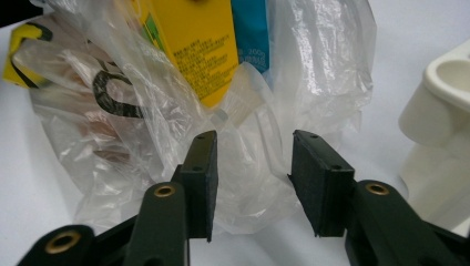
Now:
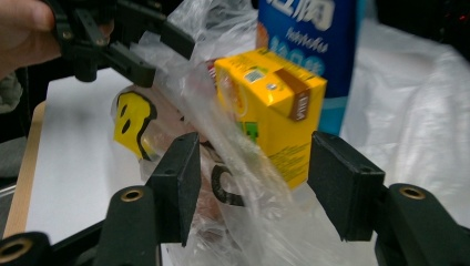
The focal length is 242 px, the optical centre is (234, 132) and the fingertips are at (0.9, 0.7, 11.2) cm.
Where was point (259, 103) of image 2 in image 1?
out of view
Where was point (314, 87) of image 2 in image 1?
out of view
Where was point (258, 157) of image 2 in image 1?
[164, 66]
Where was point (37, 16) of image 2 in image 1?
out of view
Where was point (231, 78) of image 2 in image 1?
out of view
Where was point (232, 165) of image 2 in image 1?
[133, 73]
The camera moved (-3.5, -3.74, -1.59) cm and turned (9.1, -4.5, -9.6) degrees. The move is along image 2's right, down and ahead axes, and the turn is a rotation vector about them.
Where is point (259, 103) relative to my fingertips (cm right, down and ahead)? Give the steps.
In image 1: out of view, so can't triangulate
Depth by eye ≈ 12.8 cm
Right of the camera = (x − centre x) × depth / focal length = (259 − 234) × 12.8 / 242 = 1.3 cm
Down from the camera = (y − centre y) × depth / focal length = (103 − 132) × 12.8 / 242 = -1.5 cm
From the fingertips = (right, down, depth) − fingertips = (1.3, -1.5, 12.8) − (0.9, 0.7, 11.2) = (0.4, -2.2, 1.6) cm
Would the fingertips close on that exact spot? no
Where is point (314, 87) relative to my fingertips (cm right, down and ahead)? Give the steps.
In image 1: out of view, so can't triangulate
Depth by eye ≈ 13.0 cm
Right of the camera = (x − centre x) × depth / focal length = (314 − 234) × 13.0 / 242 = 4.3 cm
Down from the camera = (y − centre y) × depth / focal length = (87 − 132) × 13.0 / 242 = -2.4 cm
From the fingertips = (right, down, depth) − fingertips = (4.3, -2.4, 13.0) − (0.9, 0.7, 11.2) = (3.4, -3.1, 1.8) cm
Would the fingertips close on that exact spot? no
